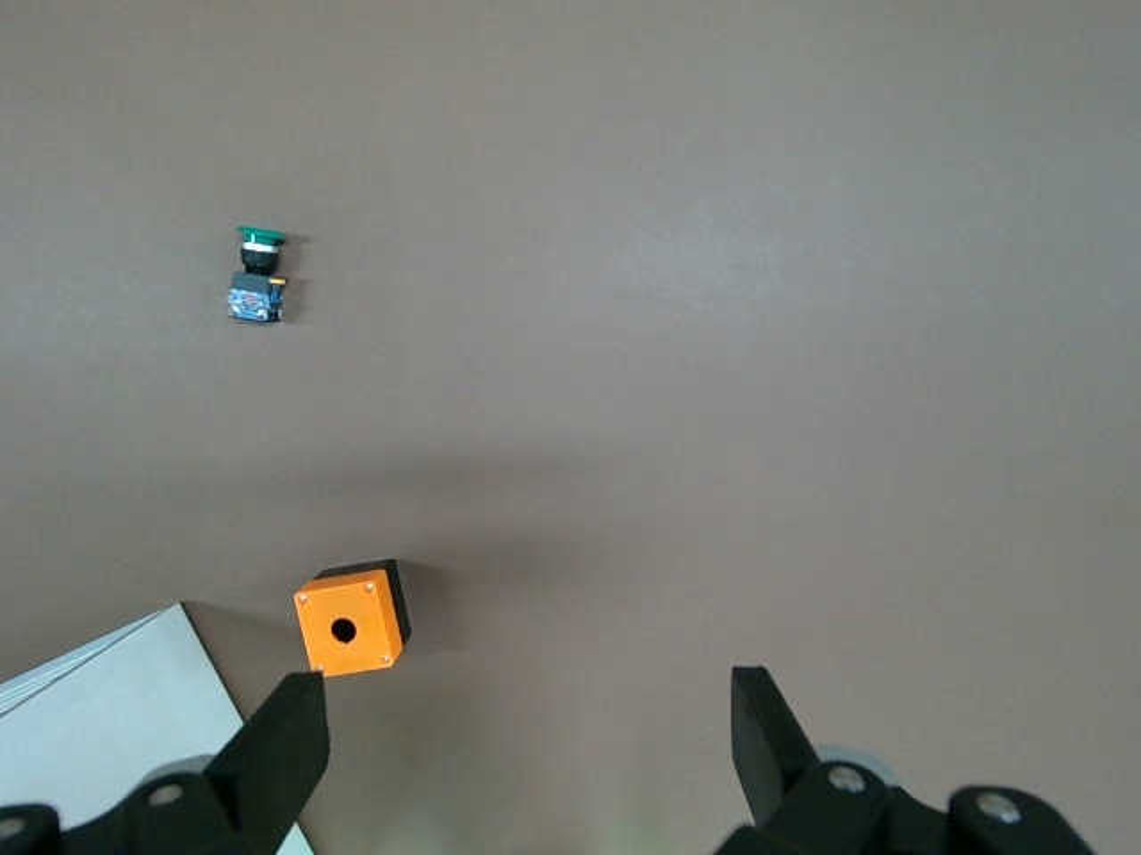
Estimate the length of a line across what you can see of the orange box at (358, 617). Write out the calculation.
Real size: about 8.8 cm
Endpoints: (301, 629), (405, 609)
Size in the image = sqrt((405 - 301)^2 + (629 - 609)^2) = 106 px
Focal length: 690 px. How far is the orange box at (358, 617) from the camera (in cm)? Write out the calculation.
Distance from the camera = focal length * real size / size in the image = 690 * 8.8 / 106 = 57.3 cm
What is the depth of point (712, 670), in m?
0.64
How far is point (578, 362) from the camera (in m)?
0.61
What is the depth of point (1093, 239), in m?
0.58
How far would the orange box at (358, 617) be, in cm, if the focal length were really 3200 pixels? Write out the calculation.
Distance from the camera = focal length * real size / size in the image = 3200 * 8.8 / 106 = 265.7 cm
